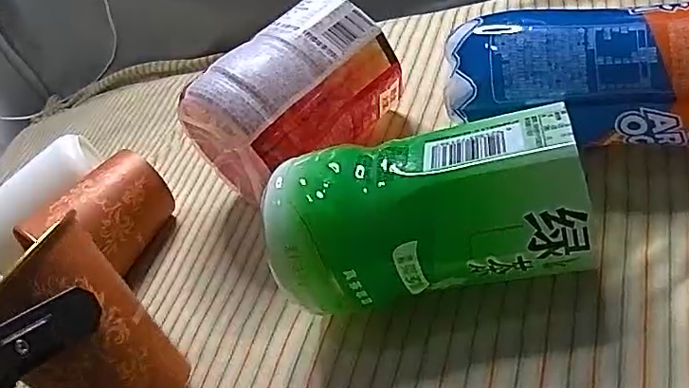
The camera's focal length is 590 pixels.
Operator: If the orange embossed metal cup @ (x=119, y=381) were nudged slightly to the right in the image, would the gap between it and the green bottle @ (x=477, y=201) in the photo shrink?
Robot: yes
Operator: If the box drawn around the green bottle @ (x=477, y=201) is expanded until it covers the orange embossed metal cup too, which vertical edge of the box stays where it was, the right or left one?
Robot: right
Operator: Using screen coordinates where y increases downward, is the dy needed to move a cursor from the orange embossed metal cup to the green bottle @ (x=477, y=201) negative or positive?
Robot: negative
